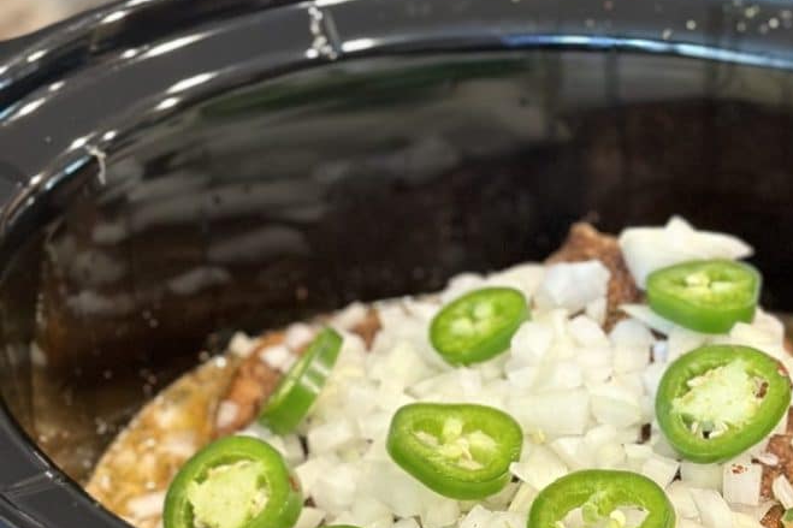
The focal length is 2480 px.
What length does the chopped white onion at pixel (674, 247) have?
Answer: about 0.032 m
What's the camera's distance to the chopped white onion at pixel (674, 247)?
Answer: about 0.632 m
